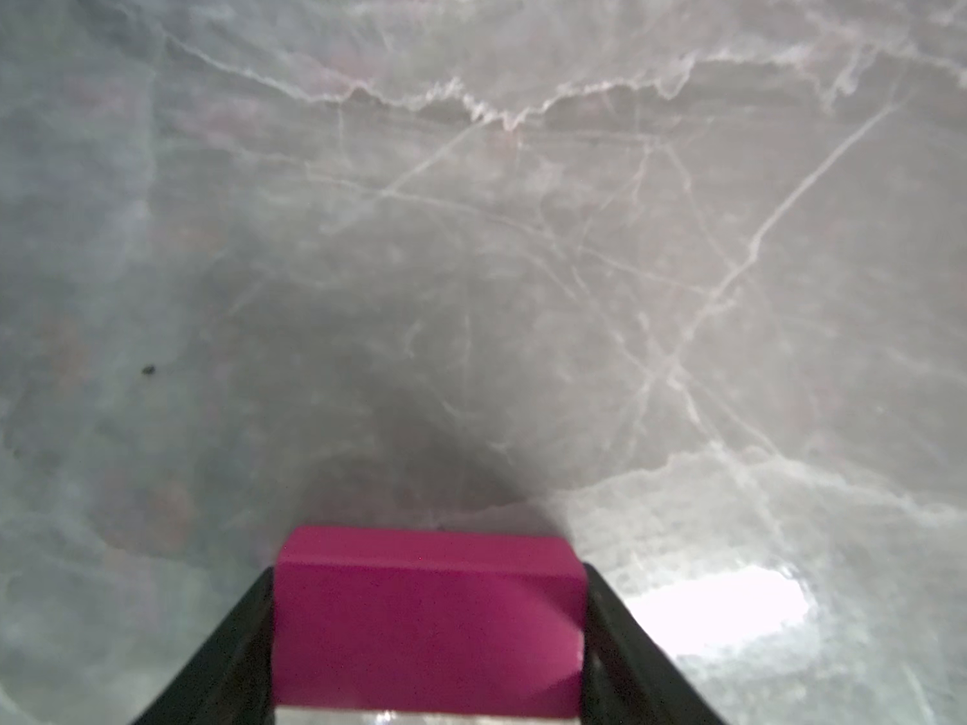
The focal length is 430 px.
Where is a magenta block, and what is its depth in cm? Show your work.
Location: (418, 621)
Edge pixels: (274, 615), (582, 629)
Apparent size = sqrt((582 - 274)**2 + (629 - 615)**2) = 308 px
Physical size ~ 5.8 cm
Depth = focal length * physical size / apparent size = 430 * 5.8 / 308 = 8.1 cm
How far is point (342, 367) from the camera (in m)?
0.097
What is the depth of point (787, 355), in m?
0.096
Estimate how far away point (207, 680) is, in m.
0.064
